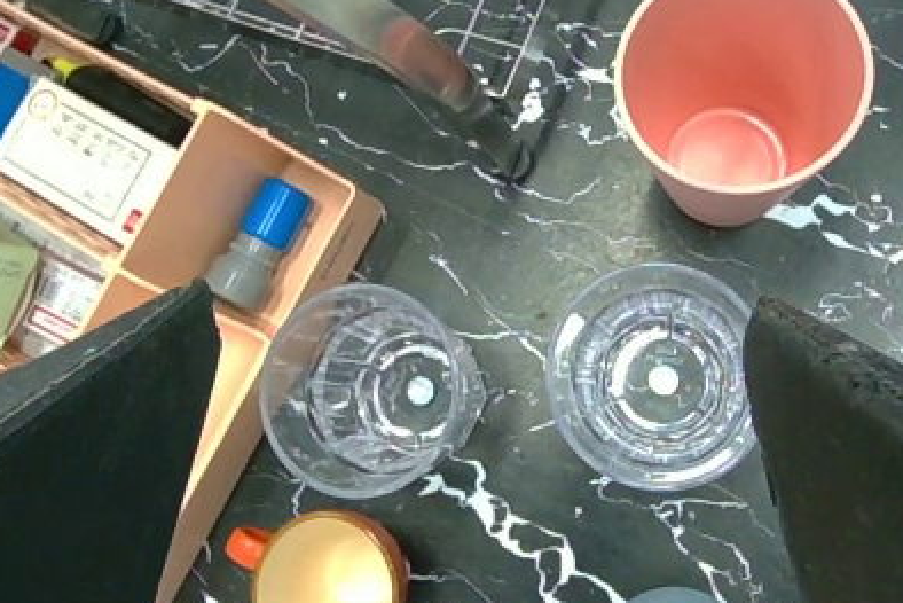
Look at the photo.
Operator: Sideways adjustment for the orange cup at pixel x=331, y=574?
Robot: left by 6.4 centimeters
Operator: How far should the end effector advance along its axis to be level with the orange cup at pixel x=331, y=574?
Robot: 4.2 centimeters
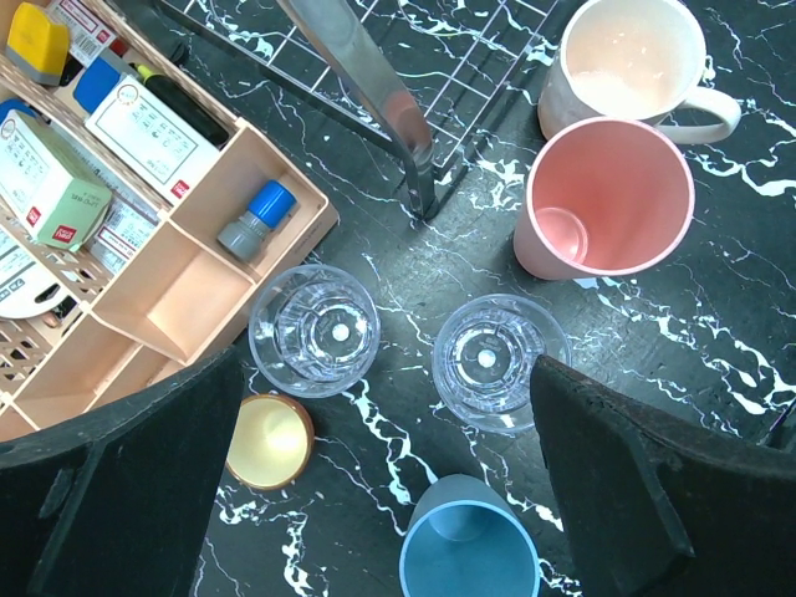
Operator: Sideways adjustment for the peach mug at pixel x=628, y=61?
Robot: right by 17.1 centimeters
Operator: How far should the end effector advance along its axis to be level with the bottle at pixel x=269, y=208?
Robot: 21.5 centimeters
